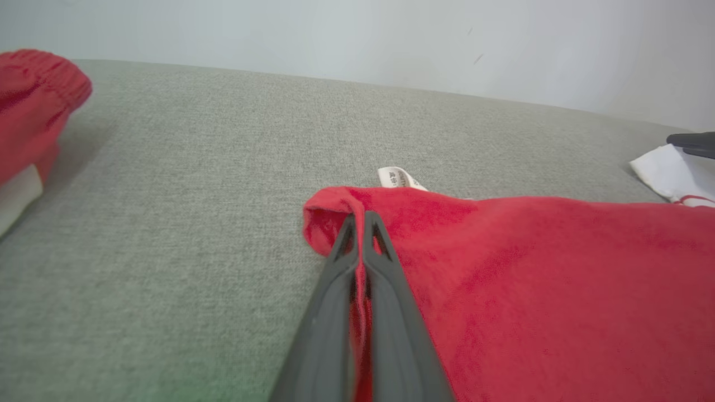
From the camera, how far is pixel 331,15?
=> ~13.6 inches
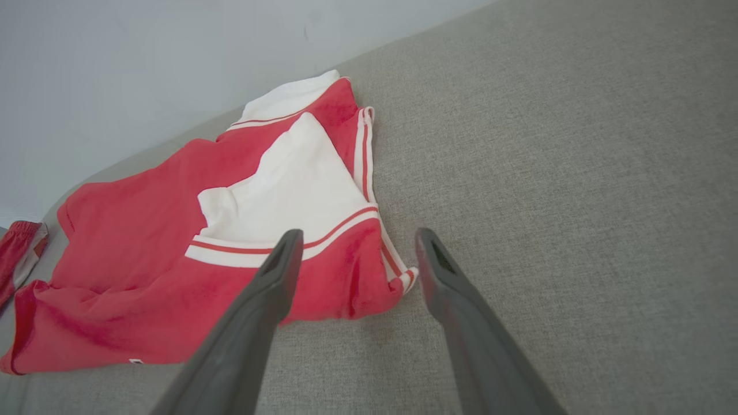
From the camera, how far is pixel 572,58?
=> ~7.7 inches
